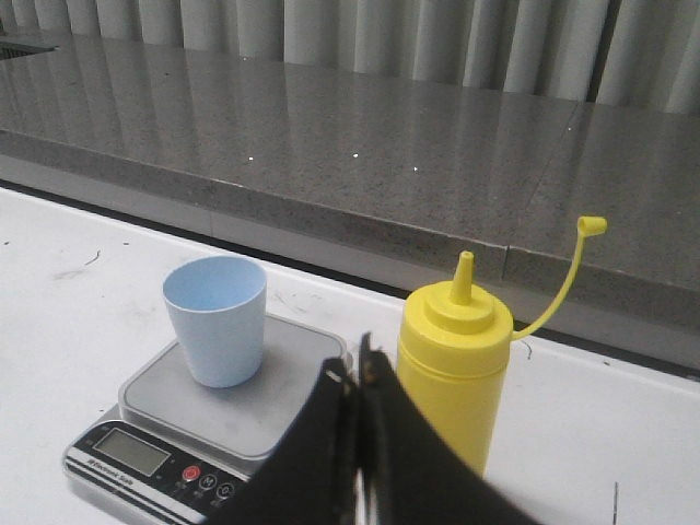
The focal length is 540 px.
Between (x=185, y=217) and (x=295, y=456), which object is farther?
(x=185, y=217)

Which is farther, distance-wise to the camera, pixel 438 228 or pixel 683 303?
pixel 438 228

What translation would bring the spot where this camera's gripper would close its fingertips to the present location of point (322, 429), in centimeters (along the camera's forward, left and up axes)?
(-3.3, 0.7, 0.4)

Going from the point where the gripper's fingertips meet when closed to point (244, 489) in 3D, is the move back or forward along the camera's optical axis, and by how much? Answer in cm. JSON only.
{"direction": "back", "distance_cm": 4.8}

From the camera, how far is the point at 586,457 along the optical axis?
0.42 meters

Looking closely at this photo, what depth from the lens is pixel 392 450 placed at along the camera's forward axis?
0.254 ft

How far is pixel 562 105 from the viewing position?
0.96m

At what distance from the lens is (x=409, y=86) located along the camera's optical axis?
105.0 cm

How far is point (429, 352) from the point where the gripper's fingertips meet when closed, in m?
0.19

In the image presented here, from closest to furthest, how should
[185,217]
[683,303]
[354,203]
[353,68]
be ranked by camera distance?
[683,303] → [354,203] → [185,217] → [353,68]

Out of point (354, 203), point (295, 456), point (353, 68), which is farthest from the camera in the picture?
point (353, 68)

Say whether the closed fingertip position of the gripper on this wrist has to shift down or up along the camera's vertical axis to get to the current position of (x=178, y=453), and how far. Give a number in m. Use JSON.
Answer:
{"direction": "down", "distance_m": 0.113}

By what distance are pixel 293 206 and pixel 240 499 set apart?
0.54 meters

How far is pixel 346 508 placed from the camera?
0.220 ft

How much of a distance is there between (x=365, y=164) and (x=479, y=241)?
0.22 meters

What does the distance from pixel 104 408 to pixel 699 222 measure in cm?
60.6

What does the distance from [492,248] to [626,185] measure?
0.825 feet

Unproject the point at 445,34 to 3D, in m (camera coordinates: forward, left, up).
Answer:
(1.076, -0.196, 0.428)

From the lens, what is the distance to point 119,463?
0.38m

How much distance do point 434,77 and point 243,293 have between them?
0.83 m

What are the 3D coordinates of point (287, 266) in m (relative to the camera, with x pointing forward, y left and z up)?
(0.655, 0.073, -0.020)

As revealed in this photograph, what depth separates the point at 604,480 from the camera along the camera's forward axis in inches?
15.95

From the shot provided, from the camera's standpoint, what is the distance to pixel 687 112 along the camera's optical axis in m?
0.96

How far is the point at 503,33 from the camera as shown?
1050mm

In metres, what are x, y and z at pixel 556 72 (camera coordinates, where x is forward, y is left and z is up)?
(1.035, -0.399, 0.338)

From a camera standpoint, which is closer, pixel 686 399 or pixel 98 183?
pixel 686 399

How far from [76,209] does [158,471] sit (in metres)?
0.51
